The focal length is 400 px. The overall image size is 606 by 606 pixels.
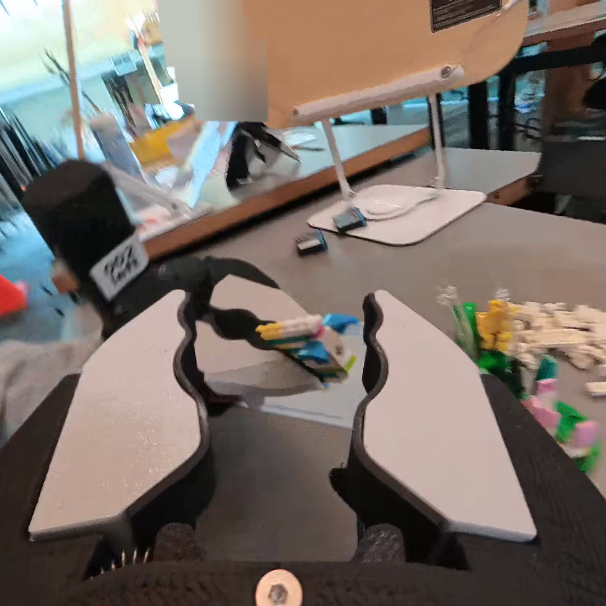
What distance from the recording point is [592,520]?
0.063 meters

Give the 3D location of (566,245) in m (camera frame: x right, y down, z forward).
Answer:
(0.259, -0.055, 0.414)

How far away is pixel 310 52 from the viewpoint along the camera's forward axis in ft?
1.745

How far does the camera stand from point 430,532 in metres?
0.063

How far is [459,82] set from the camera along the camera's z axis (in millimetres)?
473

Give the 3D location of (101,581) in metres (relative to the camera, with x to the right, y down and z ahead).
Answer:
(-0.026, 0.036, 0.048)

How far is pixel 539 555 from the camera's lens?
0.058m

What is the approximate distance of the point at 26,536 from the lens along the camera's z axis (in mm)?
57

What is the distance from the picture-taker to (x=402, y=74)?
1.630 ft

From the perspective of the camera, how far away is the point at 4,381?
0.308 meters

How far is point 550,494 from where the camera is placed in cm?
6.7
